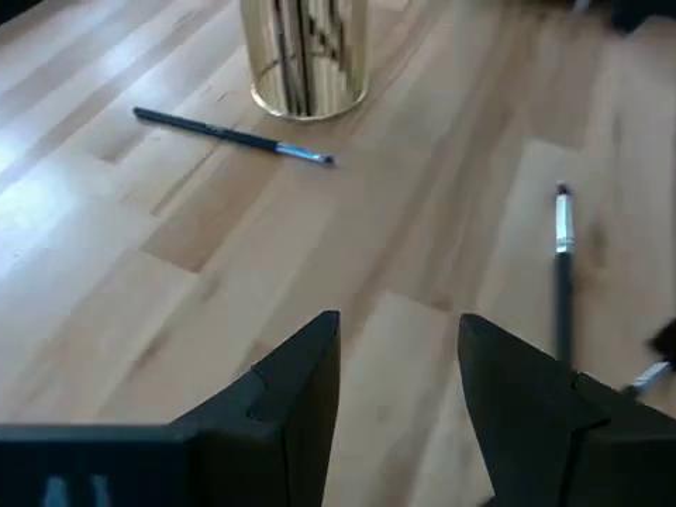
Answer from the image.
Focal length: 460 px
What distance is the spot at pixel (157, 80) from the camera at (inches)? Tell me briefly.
The estimated depth of the spot at pixel (157, 80) from the camera is 13.0 inches.
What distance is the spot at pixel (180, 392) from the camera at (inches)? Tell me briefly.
The estimated depth of the spot at pixel (180, 392) from the camera is 7.9 inches.
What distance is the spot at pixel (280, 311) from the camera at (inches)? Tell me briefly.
The estimated depth of the spot at pixel (280, 311) from the camera is 8.8 inches.
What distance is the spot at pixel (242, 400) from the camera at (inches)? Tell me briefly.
The estimated depth of the spot at pixel (242, 400) from the camera is 2.5 inches.
